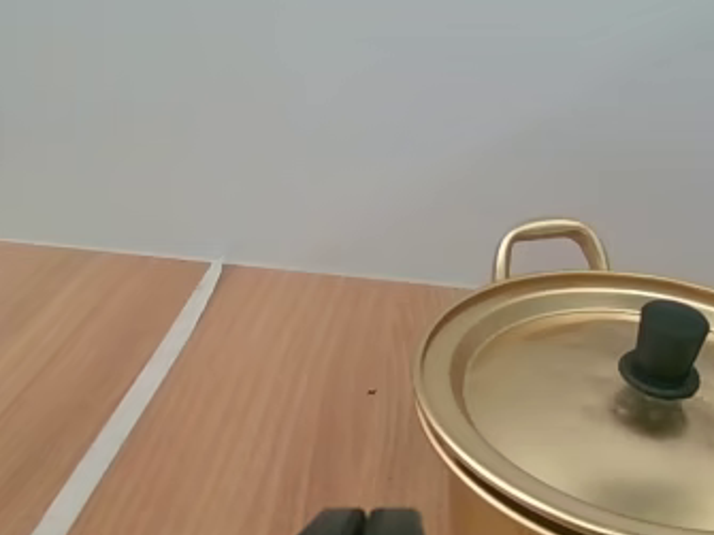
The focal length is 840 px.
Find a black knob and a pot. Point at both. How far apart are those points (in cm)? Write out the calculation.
Black knob: pixel (672, 329), depth ≈ 27.2 cm
Pot: pixel (678, 469), depth ≈ 25.2 cm
Offset across the image ≈ 4.3 cm
Depth offset = 27.2 - 25.2 = 2.0 cm
Distance = sqrt(offset across the image^2 + depth offset^2) = sqrt(4.3^2 + 2.0^2) = 4.7 cm
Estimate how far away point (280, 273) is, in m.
0.499
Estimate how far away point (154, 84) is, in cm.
44.7
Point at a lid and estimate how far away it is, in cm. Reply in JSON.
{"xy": [659, 414], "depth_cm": 27.2}
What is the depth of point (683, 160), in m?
0.454
